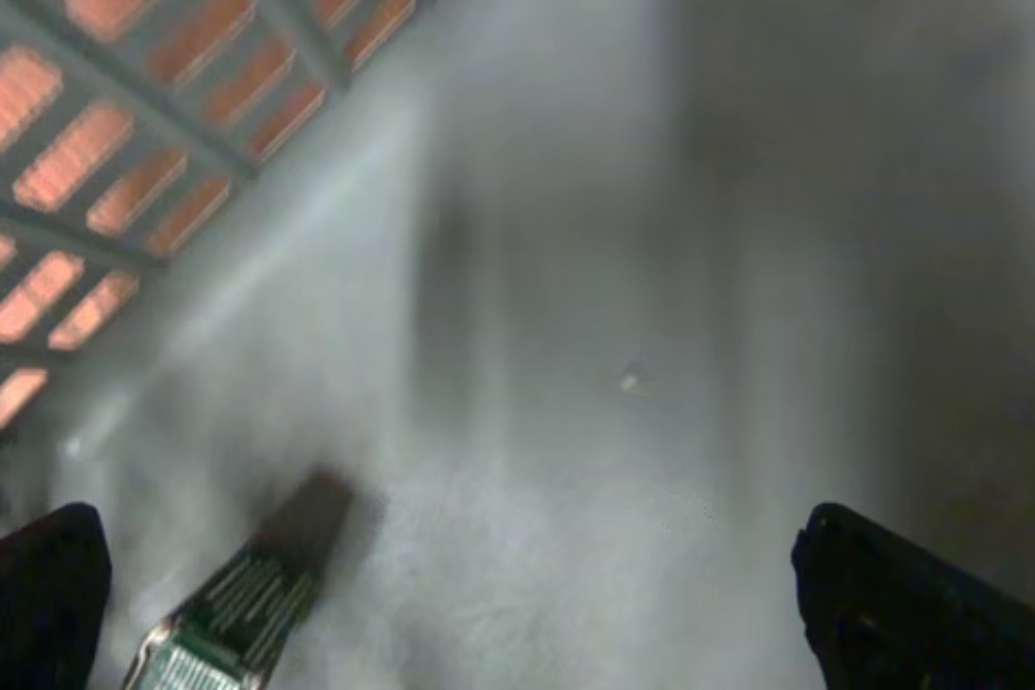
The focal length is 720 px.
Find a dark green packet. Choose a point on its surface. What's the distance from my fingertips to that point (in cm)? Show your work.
Where the fingertips would meet: pixel (437, 548), depth ~ 9.5 cm
Dark green packet: pixel (212, 647), depth ~ 14.5 cm
Ahead = object depth - fingertip depth = 14.5 - 9.5 = 5.0 cm
Right of the fingertips ~ -4.7 cm
Down from the fingertips ~ 3.8 cm
Distance = sqrt(ahead**2 + right**2 + down**2) = sqrt(5.0**2 + (-4.7)**2 + 3.8**2) = 7.8 cm
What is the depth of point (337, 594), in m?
0.203
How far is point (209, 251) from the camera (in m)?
0.214
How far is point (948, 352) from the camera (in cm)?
19.3
